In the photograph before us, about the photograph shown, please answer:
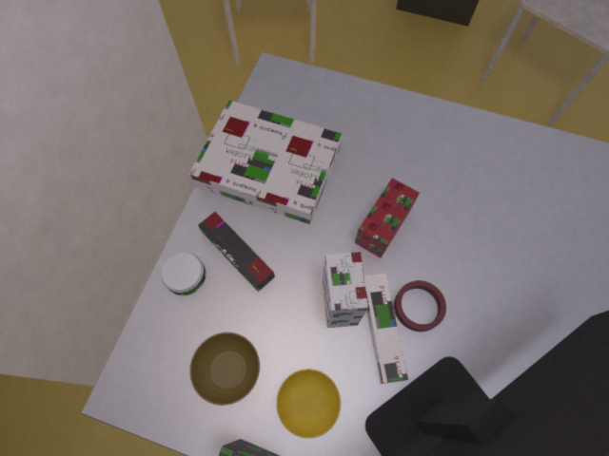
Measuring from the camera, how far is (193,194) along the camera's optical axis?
0.965 meters

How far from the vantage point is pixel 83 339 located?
1.246 metres

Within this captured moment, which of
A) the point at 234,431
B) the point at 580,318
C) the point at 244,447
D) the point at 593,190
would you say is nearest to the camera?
the point at 244,447

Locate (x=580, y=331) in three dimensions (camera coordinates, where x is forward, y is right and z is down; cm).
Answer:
(69.1, 44.0, 16.4)

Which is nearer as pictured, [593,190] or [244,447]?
[244,447]

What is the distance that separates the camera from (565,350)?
0.649 metres

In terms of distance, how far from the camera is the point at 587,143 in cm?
101.6

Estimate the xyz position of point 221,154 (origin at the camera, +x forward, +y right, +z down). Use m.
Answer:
(0.942, -0.181, -0.160)

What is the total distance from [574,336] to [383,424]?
0.347 meters

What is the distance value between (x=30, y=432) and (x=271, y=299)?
127.2 cm

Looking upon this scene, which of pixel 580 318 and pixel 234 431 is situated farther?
pixel 580 318

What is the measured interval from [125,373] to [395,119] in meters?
0.807

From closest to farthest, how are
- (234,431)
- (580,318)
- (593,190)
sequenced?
(234,431)
(580,318)
(593,190)

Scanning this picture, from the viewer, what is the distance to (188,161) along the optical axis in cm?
156.1

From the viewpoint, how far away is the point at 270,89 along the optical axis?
42.54 inches

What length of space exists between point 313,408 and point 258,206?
42.3 cm

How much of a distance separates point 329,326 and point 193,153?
3.246 ft

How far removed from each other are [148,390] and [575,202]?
96.7 cm

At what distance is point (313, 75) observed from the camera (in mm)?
1098

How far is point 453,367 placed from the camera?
2.656 ft

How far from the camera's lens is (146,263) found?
1.482 m

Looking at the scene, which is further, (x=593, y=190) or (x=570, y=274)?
(x=593, y=190)

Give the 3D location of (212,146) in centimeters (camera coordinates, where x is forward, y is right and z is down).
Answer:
(94.9, -20.1, -17.8)
